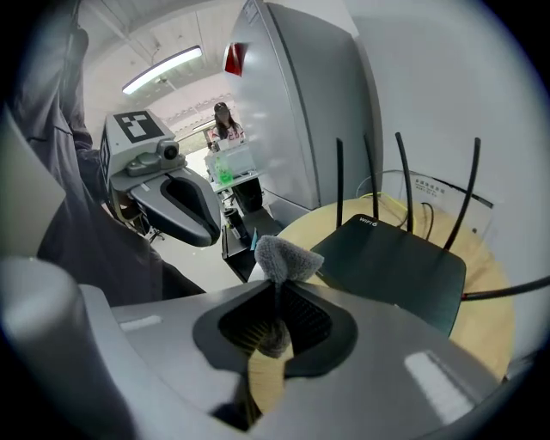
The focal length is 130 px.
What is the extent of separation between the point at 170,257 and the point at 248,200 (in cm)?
174.6

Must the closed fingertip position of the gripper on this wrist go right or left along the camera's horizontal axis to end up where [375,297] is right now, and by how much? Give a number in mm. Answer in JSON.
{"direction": "right", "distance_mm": 135}

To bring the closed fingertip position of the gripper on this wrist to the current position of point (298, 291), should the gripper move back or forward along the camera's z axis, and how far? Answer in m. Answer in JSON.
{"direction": "back", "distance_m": 0.025}

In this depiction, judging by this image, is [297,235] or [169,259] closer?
[297,235]

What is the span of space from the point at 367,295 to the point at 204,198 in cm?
24.1

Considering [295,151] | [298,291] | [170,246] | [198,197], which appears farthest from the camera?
[170,246]

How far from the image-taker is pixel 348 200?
40.5 centimetres

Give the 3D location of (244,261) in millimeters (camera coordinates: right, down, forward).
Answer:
(-179, 251, 698)

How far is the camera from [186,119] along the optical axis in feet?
9.705

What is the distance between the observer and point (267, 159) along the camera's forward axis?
0.602m

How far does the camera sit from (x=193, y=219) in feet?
0.389

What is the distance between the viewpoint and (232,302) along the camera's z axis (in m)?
0.064

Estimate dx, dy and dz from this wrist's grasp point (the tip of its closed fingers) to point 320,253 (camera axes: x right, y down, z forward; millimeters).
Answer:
(85, 11, 113)

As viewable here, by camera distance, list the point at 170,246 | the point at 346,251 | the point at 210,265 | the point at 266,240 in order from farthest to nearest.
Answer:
the point at 170,246, the point at 210,265, the point at 346,251, the point at 266,240

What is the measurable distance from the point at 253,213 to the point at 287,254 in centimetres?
92.4

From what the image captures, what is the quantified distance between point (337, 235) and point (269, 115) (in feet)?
1.531

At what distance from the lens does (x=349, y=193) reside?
544 mm

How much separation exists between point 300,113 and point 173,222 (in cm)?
41.5

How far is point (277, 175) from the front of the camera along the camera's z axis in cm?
59.7

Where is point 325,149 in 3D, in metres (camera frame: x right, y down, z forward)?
(0.170, -0.233, 0.404)

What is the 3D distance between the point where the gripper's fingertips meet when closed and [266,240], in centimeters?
3.4

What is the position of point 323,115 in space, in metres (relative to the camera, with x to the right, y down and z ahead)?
(0.157, -0.338, 0.352)

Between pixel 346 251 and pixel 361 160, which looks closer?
pixel 346 251

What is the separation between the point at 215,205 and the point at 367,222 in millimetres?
283

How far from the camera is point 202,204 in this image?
137 millimetres

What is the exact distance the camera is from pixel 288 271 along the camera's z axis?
10.5 cm

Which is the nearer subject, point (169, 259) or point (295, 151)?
point (295, 151)
